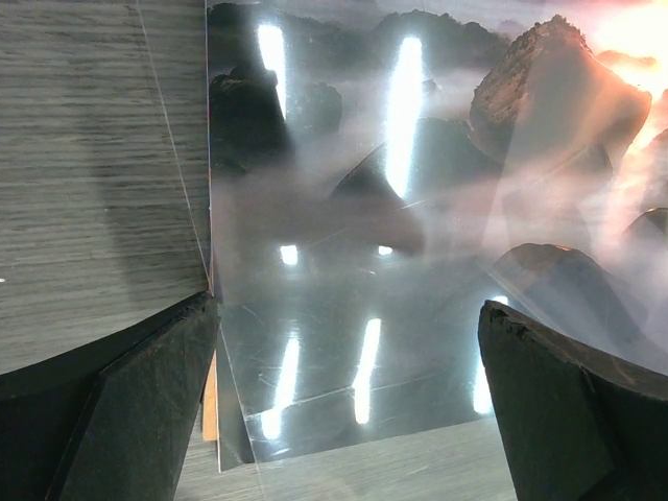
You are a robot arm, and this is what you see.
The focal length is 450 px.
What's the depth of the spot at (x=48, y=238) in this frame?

13.1 cm from the camera.

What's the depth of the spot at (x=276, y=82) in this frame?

12.6 cm from the camera.

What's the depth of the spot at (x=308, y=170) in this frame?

14.1 cm from the camera.

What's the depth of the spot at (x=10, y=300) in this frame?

13.7 cm from the camera.

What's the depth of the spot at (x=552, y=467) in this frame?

9.0 cm from the camera.

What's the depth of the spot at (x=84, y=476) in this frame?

8.0 cm from the camera.

